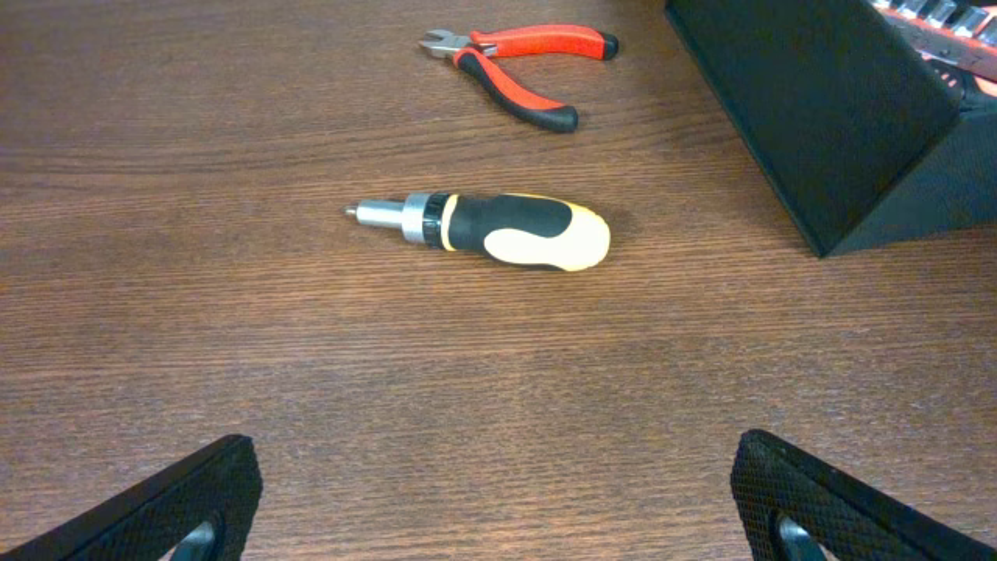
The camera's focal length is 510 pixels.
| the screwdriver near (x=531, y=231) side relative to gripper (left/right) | right |
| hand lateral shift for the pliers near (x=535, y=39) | 0.019 metres right |
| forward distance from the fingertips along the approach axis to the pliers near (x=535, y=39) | 0.240 metres |
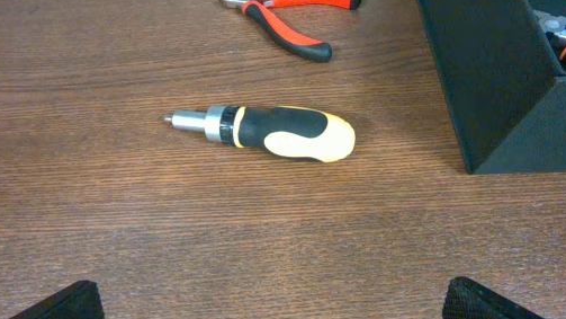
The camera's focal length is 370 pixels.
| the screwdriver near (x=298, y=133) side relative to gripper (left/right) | right |
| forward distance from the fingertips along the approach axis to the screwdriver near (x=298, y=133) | 0.114 metres |
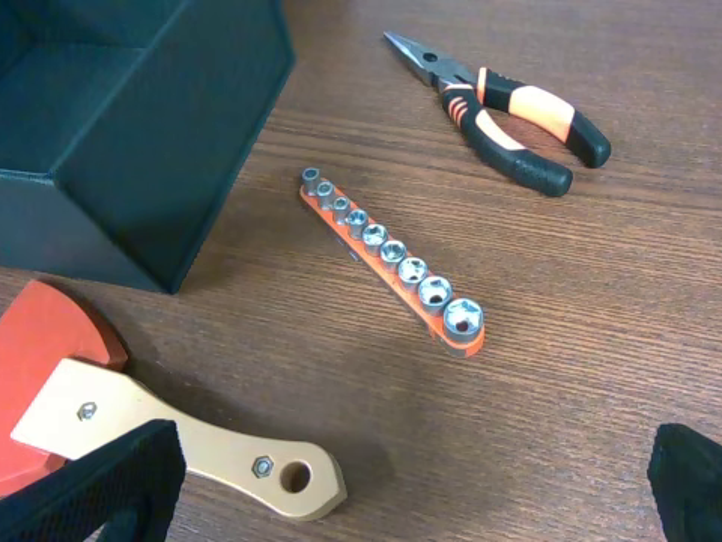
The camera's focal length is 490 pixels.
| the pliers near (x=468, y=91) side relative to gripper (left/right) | right |
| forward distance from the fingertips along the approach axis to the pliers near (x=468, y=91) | 0.215 metres |
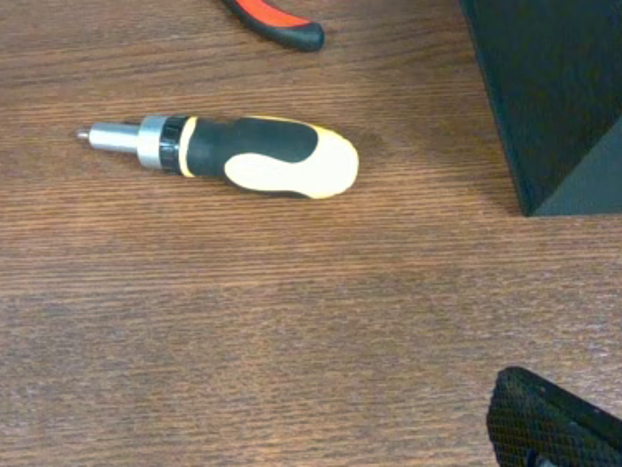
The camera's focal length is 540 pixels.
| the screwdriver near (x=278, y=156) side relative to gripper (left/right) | right |
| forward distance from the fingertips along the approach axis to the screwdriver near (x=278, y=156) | 0.114 metres |
